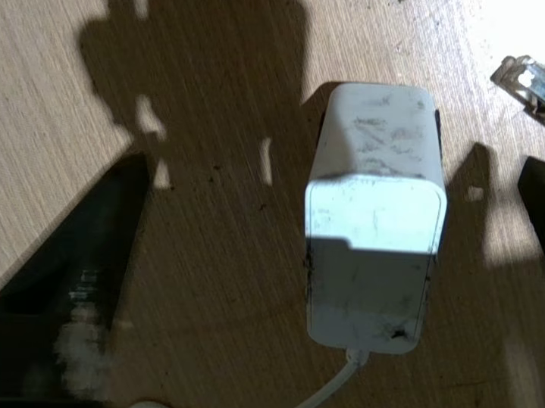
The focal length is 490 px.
Where along the depth axis is the adapter at (373, 214), counting from the camera? In cm, please. Reply in plain English. It's roughly 10.0 centimeters from the lens.
what depth is pixel (317, 38) at
In cm, please. Reply in plain English. Close to 15.3 centimeters.
Could you estimate how far pixel (386, 53) is from the camera? In cm, please. Reply in plain English. The camera is 14.9 centimeters from pixel (386, 53).
If I'm looking through this camera, how far away is pixel (375, 269)? In cm, please. Reply in plain English. Close to 10.7 centimeters.
Not the pixel distance, the real one: how far is pixel (346, 0) from the adapter at (373, 214)? In cm, please. Reply in plain English. The distance is about 8.0 centimeters.
what is distance of pixel (275, 157) to the camera
In cm, please. Reply in plain English. Somewhere near 16.8 centimeters.
Using depth, how far is pixel (275, 157) from pixel (375, 269)? In cm, please. Reply in plain English. Straight line: 7.2 centimeters.
How far do you reckon pixel (317, 38) is from pixel (477, 107)? In cm, please. Reply in plain English. I get 5.4 centimeters.
